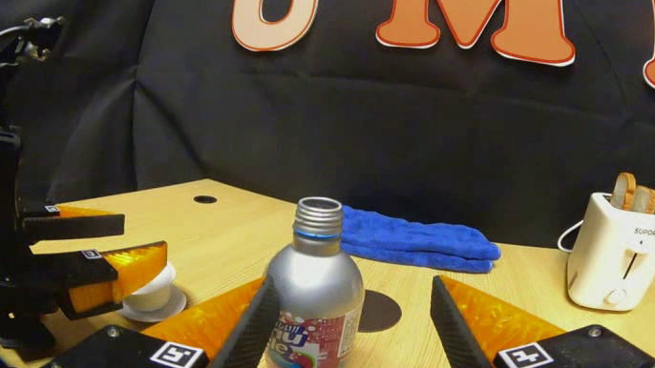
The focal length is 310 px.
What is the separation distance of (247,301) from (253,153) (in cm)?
58.1

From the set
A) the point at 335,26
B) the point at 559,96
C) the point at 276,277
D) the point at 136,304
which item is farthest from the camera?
the point at 335,26

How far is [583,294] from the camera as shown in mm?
272

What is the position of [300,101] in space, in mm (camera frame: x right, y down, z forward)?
(-55, -182, 579)

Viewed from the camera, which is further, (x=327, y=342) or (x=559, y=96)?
(x=559, y=96)

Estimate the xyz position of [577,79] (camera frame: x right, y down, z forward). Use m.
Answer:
(0.384, -0.171, 0.328)

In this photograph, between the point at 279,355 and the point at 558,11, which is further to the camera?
the point at 558,11

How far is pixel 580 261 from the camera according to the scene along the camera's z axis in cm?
31.1

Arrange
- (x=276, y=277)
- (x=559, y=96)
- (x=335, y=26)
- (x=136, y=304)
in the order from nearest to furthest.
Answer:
(x=276, y=277)
(x=136, y=304)
(x=559, y=96)
(x=335, y=26)

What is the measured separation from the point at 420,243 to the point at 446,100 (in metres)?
0.264

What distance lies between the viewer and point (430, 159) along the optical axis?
0.504 metres

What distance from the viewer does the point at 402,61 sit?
466 mm

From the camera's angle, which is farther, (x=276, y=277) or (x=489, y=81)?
(x=489, y=81)

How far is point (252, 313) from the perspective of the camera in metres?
0.118

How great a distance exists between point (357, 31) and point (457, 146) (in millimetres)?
292

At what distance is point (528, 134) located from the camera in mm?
405

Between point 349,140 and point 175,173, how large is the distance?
55.1 cm

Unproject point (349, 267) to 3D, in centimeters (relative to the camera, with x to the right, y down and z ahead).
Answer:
(1.2, 5.2, 16.2)

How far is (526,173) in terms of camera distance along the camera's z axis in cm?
42.8

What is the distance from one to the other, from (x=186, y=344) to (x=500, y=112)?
0.499 meters

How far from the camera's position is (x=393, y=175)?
54.8 cm

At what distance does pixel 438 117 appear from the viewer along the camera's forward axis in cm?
47.1

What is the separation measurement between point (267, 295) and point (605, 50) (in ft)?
1.831
